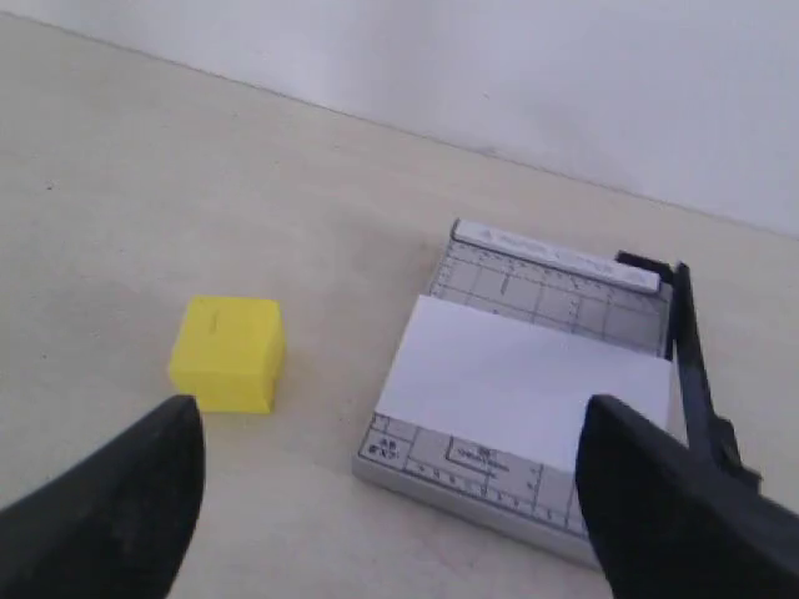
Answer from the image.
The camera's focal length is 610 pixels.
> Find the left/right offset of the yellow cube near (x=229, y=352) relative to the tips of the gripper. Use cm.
10.8cm to the left.
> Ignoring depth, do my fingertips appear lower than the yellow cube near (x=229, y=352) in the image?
Yes.
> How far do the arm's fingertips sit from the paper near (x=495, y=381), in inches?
12.4in.
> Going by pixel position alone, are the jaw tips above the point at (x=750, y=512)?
Yes.
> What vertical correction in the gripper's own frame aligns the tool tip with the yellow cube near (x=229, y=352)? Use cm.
12.1cm down.
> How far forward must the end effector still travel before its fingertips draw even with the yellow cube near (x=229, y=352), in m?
0.266m.
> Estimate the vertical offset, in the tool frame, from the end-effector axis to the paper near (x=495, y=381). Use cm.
14.6cm down.
